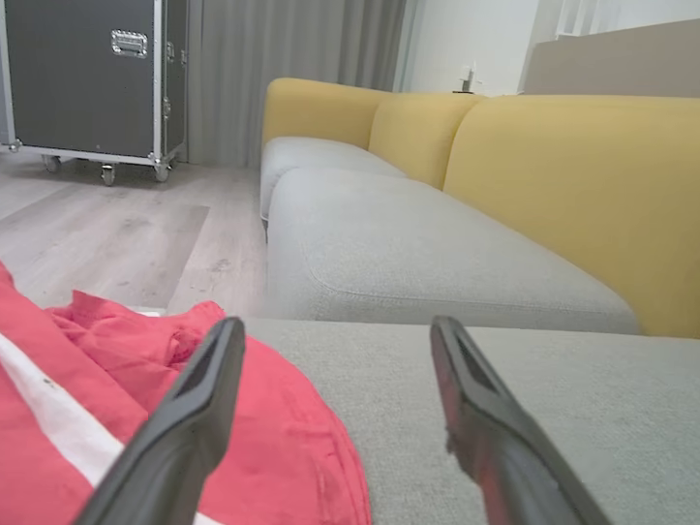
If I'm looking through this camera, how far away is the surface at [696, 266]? approximately 74.1 cm
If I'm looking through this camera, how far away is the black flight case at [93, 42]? approximately 219.9 cm
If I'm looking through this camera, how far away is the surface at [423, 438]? approximately 28.9 cm
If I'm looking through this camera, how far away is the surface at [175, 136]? approximately 283.2 cm
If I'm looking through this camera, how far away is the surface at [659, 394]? approximately 39.2 cm
